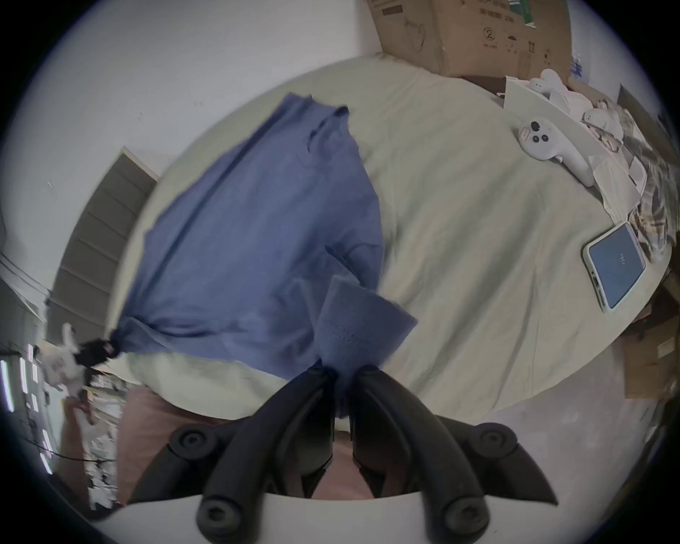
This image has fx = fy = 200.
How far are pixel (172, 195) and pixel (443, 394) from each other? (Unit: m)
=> 0.81
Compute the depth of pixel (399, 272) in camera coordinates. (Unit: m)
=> 0.17
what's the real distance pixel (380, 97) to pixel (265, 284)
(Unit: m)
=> 0.41
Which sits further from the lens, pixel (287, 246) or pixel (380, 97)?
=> pixel (380, 97)
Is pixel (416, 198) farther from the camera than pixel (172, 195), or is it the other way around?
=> pixel (172, 195)
